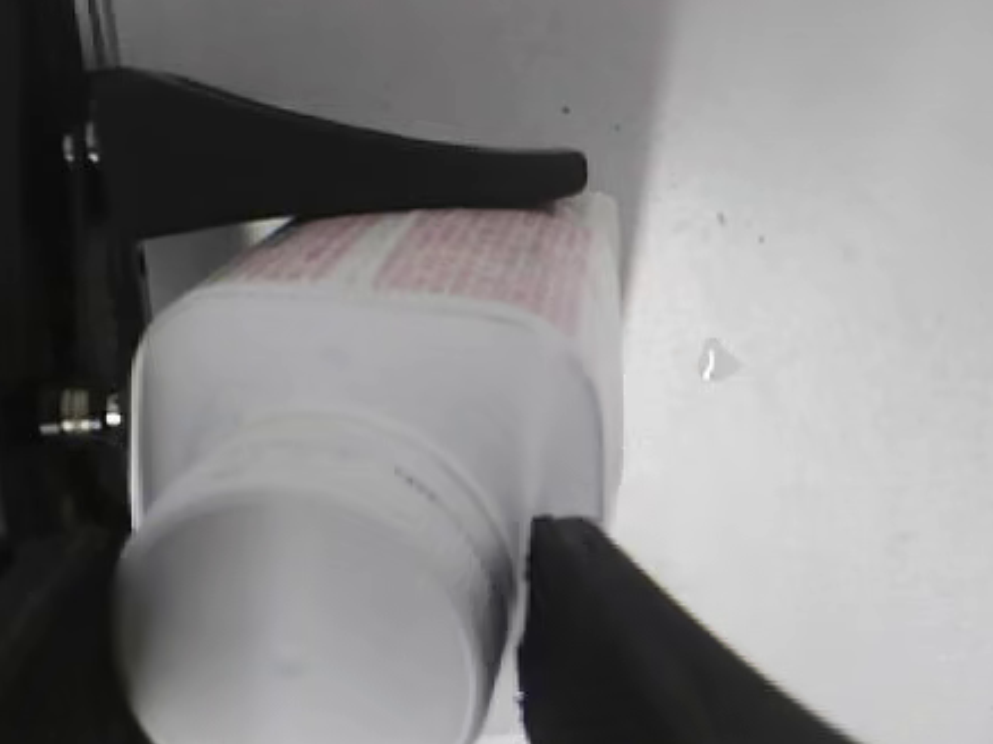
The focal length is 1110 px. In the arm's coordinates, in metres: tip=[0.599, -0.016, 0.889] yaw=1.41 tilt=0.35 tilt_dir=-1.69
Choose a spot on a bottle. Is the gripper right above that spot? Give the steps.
Bottle: pixel (397, 354)
Spot straight below the gripper: (323, 604)
Gap right in the picture ≈ 0.005 m
Gap up in the picture ≈ 0.025 m
Picture right, in the arm's axes = (cos(yaw), sin(yaw)) = (cos(1.41), sin(1.41)) = (0.160, 0.987)
Picture up, in the arm's axes = (-sin(yaw), cos(yaw)) = (-0.987, 0.160)
Move = gap right · picture right + gap up · picture up = 0.005 · (0.160, 0.987) + 0.025 · (-0.987, 0.160) = (-0.024, 0.009) m
New position = tip + move = (0.599, -0.016) + (-0.024, 0.009) = (0.575, -0.007) m
Length of the move = √((-0.024)² + 0.009²) = 0.026 m
Lined up (within 0.02 m)? 0.026 ≥ 0.02, so no
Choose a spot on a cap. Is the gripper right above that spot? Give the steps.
Cap: pixel (309, 652)
Spot straight below the gripper: (323, 604)
Gap right in the picture ≈ 0.005 m
Gap up in the picture ≈ 0.007 m, after correcting for the viewing angle (in raw pixels, the point is below the landing spot)
Picture right, in the arm's axes = (cos(yaw), sin(yaw)) = (cos(1.41), sin(1.41)) = (0.160, 0.987)
Picture up, in the arm's axes = (-sin(yaw), cos(yaw)) = (-0.987, 0.160)
Move = gap right · picture right + gap up · picture up = 0.005 · (0.160, 0.987) + 0.007 · (-0.987, 0.160) = (-0.006, 0.006) m
New position = tip + move = (0.599, -0.016) + (-0.006, 0.006) = (0.593, -0.010) m
Length of the move = √((-0.006)² + 0.006²) = 0.008 m
Lined up (within 0.02 m)? 0.008 < 0.02, so yes
